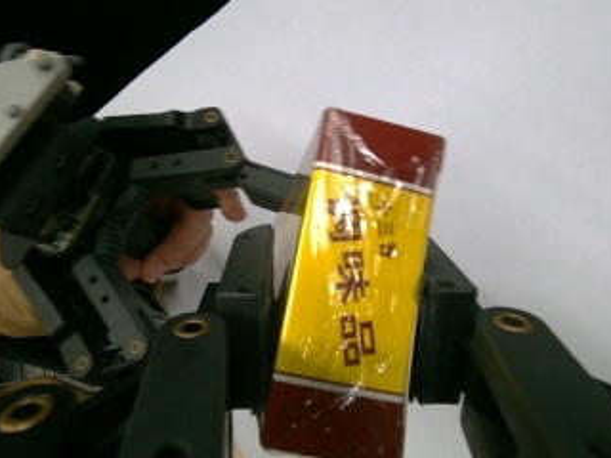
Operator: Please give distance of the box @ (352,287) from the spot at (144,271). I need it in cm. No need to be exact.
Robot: About 17cm.
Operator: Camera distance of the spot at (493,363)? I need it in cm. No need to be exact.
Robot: About 6cm.
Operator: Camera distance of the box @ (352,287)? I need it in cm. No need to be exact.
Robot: About 8cm.
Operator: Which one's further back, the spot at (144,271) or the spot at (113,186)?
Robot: The spot at (144,271).
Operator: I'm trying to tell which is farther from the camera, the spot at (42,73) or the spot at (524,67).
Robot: The spot at (524,67).
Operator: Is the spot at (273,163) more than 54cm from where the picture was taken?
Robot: No.
